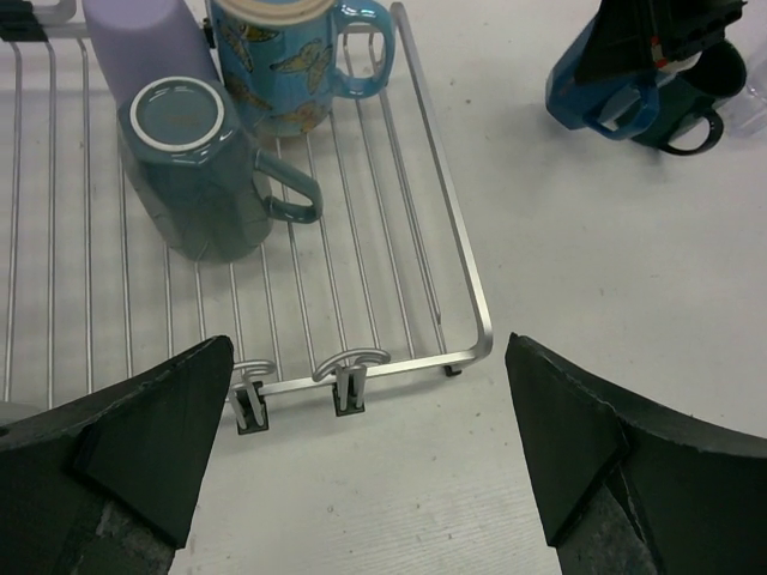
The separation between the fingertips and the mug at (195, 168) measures 6.1 in.
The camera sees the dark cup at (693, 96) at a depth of 16.8 in.
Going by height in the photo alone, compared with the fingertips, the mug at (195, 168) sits higher.
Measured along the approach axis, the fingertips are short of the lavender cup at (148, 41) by 8.1 in.
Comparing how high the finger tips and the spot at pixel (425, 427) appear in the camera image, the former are higher.
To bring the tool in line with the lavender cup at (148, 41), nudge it left.
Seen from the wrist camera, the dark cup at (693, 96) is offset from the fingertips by 11.4 in to the right.
